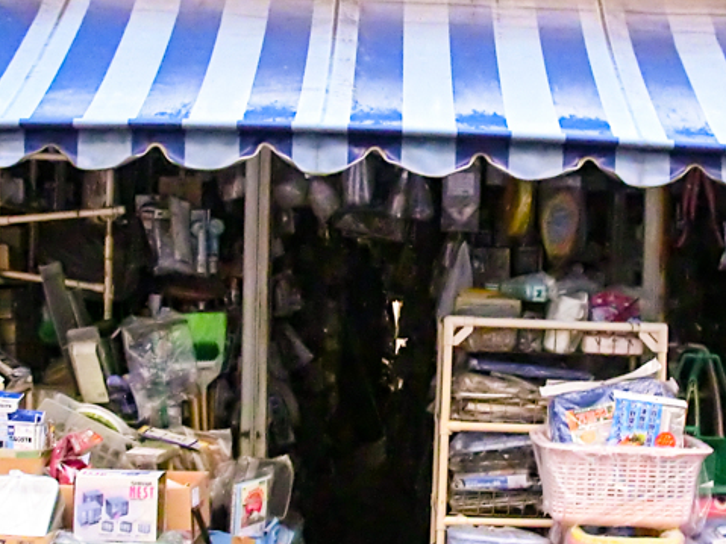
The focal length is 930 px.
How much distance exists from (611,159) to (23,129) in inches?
108

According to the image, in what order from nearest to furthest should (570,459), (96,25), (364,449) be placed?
(570,459) → (96,25) → (364,449)

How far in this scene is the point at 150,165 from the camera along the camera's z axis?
621 cm

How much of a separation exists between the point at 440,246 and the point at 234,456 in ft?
6.46

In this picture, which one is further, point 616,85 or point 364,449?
point 364,449

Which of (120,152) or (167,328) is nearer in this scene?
(120,152)

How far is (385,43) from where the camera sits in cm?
513

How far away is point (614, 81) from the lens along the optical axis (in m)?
4.89

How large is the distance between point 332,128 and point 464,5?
1.62 metres

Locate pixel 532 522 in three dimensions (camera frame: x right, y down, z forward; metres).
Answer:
(0.91, 1.34, 4.84)

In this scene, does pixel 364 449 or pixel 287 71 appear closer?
pixel 287 71

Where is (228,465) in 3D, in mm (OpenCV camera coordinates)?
(-763, 1111, 5300)

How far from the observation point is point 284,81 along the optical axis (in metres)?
4.80

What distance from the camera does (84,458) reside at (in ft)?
16.2

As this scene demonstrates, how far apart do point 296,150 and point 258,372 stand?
6.44 feet

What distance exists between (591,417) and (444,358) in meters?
0.91

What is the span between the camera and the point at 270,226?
6006 millimetres

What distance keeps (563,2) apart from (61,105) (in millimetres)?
2870

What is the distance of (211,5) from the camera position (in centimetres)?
546

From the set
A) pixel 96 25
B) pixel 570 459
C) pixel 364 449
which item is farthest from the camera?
pixel 364 449

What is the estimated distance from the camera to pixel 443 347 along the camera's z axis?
505 cm

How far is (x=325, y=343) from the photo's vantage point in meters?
7.95

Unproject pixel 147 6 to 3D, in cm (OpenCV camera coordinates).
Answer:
(-120, -149, 547)
